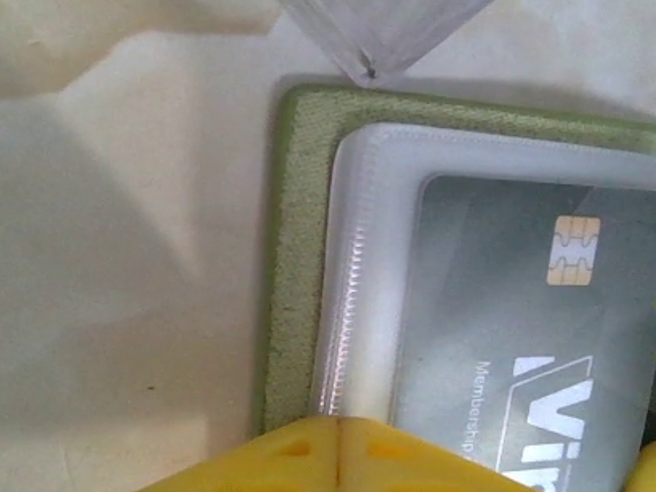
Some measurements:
the dark grey credit card @ (536,295) camera distance (inches) = 4
the spot at (608,292) depth from viewpoint (inches) = 4
point-to-point distance the spot at (122,369)–the spot at (254,13) (inches) = 2
farther one between the spot at (603,29) and the spot at (122,369) = spot at (603,29)
the spot at (254,13) depth from viewpoint (inches) = 3
the spot at (300,109) distance from viewpoint (inches) = 3
